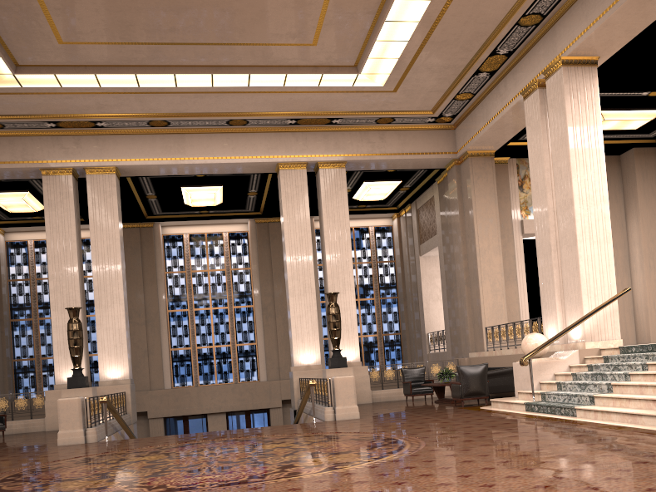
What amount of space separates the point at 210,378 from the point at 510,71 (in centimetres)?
1468

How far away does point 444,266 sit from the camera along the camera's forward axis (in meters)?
21.9

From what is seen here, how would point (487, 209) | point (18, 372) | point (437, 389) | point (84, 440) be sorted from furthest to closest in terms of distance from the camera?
point (18, 372), point (487, 209), point (437, 389), point (84, 440)

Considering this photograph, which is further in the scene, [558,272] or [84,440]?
[558,272]

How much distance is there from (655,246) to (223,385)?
46.3 feet

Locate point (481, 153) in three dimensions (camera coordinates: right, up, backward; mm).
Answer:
(4040, 2409, -19536)

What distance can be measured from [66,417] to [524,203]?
43.4 ft

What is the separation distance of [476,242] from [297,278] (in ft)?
15.6

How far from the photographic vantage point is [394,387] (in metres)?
25.3

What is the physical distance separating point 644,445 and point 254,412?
19.4m

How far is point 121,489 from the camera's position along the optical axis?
264 inches

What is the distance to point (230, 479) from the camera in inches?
267

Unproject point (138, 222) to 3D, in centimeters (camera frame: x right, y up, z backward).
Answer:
(-635, 75, -2520)

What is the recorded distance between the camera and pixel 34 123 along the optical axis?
59.1 ft

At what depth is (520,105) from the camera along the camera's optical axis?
1632 cm

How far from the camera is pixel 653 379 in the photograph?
983cm

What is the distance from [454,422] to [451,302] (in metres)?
10.6

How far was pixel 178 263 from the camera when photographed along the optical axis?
2593cm

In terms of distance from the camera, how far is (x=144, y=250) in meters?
25.2

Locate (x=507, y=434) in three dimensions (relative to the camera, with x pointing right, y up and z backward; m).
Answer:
(2.20, -2.30, -8.71)

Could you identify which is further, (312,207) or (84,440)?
(312,207)

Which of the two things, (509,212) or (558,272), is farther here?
(509,212)

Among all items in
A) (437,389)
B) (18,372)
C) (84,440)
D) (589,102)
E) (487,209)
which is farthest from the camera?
(18,372)
